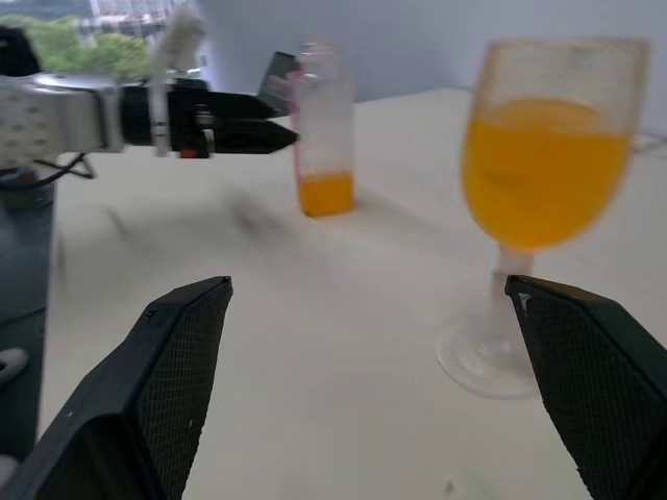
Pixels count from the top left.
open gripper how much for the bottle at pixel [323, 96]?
Roughly 5.1 cm.

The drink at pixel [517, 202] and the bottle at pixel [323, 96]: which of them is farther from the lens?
The bottle is further.

